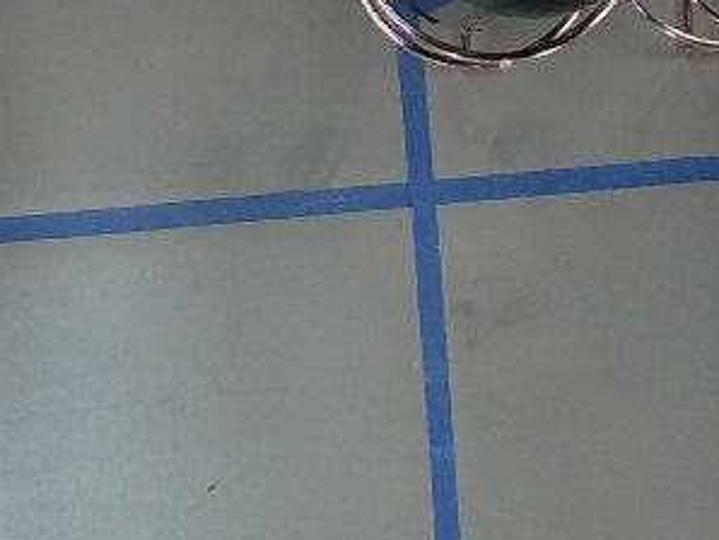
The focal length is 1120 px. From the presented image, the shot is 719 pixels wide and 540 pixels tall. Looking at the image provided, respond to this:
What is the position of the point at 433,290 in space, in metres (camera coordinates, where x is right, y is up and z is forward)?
(0.029, -0.008, 0.439)

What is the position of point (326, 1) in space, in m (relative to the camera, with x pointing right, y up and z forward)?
(-0.013, 0.103, 0.422)

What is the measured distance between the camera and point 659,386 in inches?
17.53

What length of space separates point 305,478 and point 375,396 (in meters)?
0.043

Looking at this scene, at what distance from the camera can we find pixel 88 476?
450 millimetres

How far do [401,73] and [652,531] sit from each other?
0.210 metres

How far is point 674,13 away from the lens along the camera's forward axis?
422 mm

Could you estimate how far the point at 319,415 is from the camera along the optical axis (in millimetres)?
447

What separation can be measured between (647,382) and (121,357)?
208 millimetres

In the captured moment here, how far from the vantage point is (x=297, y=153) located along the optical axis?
43.1 cm

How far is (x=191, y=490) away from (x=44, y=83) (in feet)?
0.556

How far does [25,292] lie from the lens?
17.27 inches

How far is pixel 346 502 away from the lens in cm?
45.2

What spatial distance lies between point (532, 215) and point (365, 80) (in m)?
0.084

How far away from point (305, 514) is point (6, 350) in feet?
0.440

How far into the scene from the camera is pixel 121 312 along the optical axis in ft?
1.444

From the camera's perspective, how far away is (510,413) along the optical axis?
1.465ft

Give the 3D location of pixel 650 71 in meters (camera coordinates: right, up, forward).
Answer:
(0.113, 0.077, 0.426)
